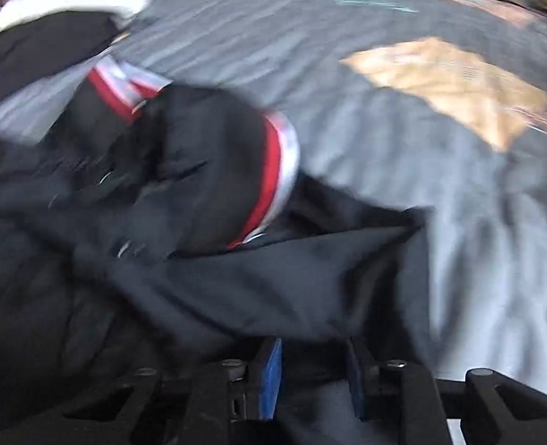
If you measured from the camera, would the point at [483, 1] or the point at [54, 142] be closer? The point at [54, 142].
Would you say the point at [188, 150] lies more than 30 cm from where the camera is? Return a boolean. False
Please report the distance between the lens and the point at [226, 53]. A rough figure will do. 39 cm.
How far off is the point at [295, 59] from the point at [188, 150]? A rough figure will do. 22 cm.
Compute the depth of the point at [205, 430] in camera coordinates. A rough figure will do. 6 cm.
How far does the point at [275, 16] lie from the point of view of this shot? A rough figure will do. 50 cm.
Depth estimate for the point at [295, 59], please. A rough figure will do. 37 cm.
